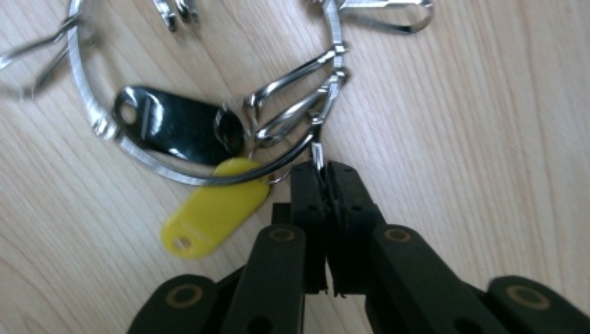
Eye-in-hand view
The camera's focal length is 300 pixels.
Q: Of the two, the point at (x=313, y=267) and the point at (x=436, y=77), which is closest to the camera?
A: the point at (x=313, y=267)
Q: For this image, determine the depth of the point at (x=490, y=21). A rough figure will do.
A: about 10 centimetres
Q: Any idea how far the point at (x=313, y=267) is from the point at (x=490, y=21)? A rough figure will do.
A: about 10 centimetres
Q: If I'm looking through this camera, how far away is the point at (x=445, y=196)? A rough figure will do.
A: about 12 centimetres
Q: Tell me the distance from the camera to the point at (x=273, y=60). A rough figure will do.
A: about 10 centimetres
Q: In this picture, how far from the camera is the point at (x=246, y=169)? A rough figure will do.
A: about 11 centimetres
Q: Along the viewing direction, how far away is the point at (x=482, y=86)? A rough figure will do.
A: about 11 centimetres
